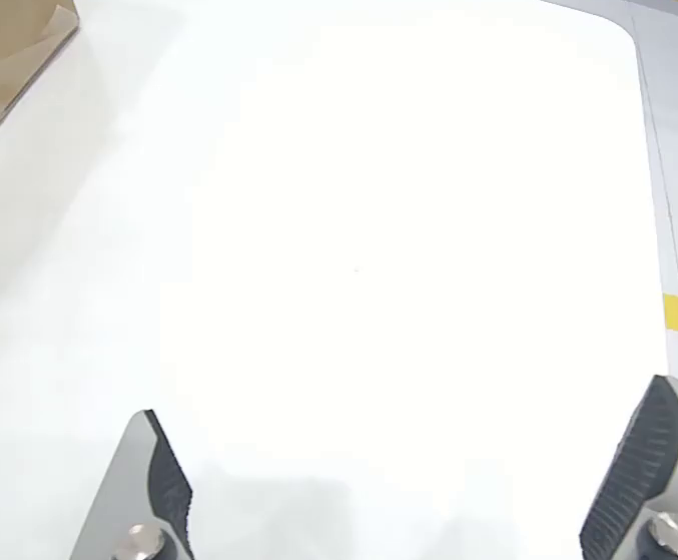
Q1. Give me the range from the camera to the spot at pixel (528, 168). Report lengths in millimetres.
A1. 289mm

Q2. Work out how far the spot at pixel (403, 537) is from the camera's viewpoint. Report lengths in millimetres.
A2. 173mm

Q3. Is the spot at pixel (186, 249) out past 570mm from the camera?
A3. no

Q4. How far away from the viewer does the spot at pixel (611, 186) sit in millimetres?
A4. 282mm

Q5. How far into the scene is the spot at pixel (81, 452), counting from the camera in millimetres?
A5. 197mm

Q6. Report the point-to-point distance between the spot at pixel (403, 537) and the spot at pixel (611, 186). Report lengths in millimetres.
A6. 237mm

